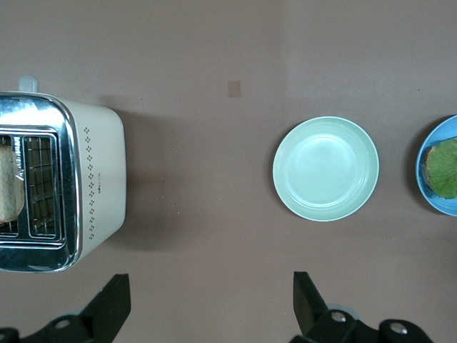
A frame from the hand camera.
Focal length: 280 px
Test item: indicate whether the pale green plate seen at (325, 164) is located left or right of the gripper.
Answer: right
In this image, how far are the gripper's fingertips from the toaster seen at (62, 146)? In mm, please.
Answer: 302
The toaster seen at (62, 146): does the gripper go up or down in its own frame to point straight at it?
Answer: up
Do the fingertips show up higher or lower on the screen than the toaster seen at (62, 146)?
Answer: lower
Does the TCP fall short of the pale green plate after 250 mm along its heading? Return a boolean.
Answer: true
